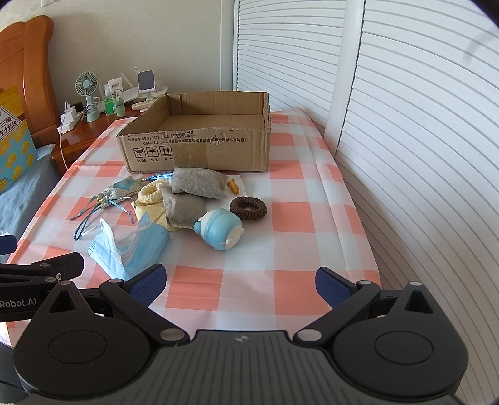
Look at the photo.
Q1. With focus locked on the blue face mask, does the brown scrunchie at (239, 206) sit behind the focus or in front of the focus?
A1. Behind the focus.

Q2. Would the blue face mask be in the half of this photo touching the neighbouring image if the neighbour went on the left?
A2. Yes.

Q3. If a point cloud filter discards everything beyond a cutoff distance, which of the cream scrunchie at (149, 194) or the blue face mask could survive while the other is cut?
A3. The blue face mask.

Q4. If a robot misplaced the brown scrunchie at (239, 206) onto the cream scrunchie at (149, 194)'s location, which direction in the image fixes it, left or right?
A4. Right.

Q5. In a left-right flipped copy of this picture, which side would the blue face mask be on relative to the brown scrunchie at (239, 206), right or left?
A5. Right.

